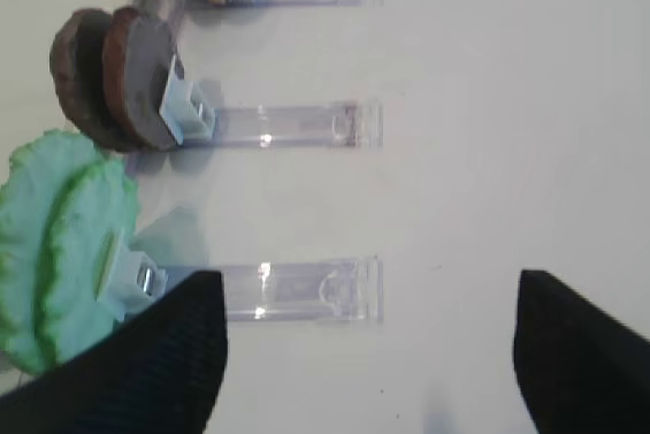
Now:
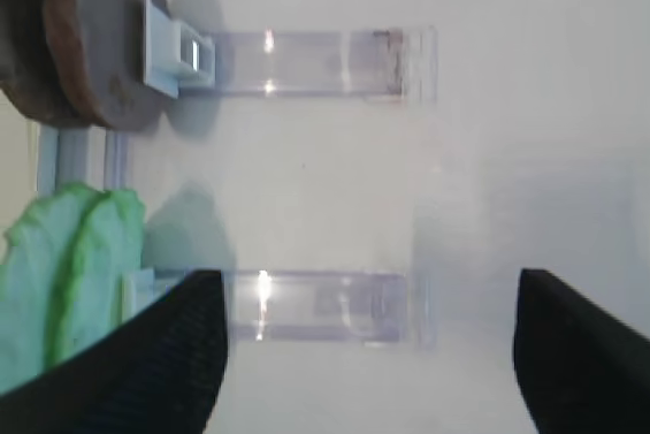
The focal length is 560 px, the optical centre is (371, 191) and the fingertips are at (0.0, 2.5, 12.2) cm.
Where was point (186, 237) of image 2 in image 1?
[170, 245]
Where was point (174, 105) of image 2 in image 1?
[176, 152]
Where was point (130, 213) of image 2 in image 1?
[130, 191]
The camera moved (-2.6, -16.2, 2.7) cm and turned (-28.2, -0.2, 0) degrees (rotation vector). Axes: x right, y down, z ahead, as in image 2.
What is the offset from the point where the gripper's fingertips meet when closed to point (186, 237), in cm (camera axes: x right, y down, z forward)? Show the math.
Match in image 1: (170, 245)
Lens distortion: small
Without the rotation = (170, 245) rotated by (28.2, 0.2, 0) degrees = (156, -43)
Shift in y = -43 - 237 = -280 px
Pixels from centre = -43 - 191 = -234 px
Depth = (focal length × move down - pixels from centre × move ahead) / shift = (560 × (-16.2) - (-234) × 2.7) / (-280) = (-9072 - (-631.8)) / (-280) = -8440.2 / (-280) = 30.1 cm
Right of the camera = (x - centre x) × depth / focal length = (186 - 371) × 30.1 / 560 = -9.9 cm
Down from the camera = (y - centre y) × depth / focal length = (237 - 191) × 30.1 / 560 = 2.5 cm
Offset = (right, down, depth) - fingertips = (-9.9, 2.5, 30.1) - (0.0, 2.5, 12.2) = (-9.9, 0.0, 17.9) cm
If I closed now, would that point be between the fingertips? no
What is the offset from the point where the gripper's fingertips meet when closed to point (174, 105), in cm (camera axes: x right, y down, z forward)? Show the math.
Match in image 1: (176, 152)
Lens distortion: small
Without the rotation = (176, 152) rotated by (28.2, 0.2, 0) degrees = (144, -161)
Shift in y = -161 - 105 = -266 px
Pixels from centre = -161 - 191 = -352 px
Depth = (focal length × move down - pixels from centre × move ahead) / shift = (560 × (-16.2) - (-352) × 2.7) / (-266) = (-9072 - (-950.4)) / (-266) = -8121.6 / (-266) = 30.5 cm
Right of the camera = (x - centre x) × depth / focal length = (174 - 371) × 30.5 / 560 = -10.7 cm
Down from the camera = (y - centre y) × depth / focal length = (105 - 191) × 30.5 / 560 = -4.7 cm
Offset = (right, down, depth) - fingertips = (-10.7, -4.7, 30.5) - (0.0, 2.5, 12.2) = (-10.7, -7.2, 18.3) cm
If I closed now, would that point be between the fingertips? no
